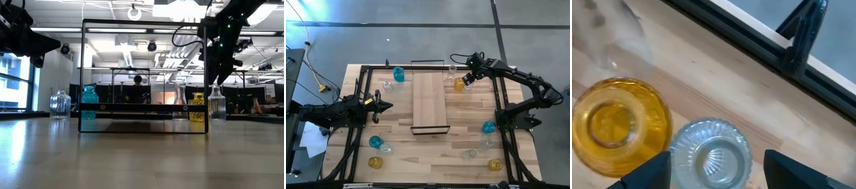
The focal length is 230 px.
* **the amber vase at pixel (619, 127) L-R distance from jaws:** 6.1 centimeters to the left
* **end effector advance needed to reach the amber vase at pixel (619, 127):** 4.1 centimeters
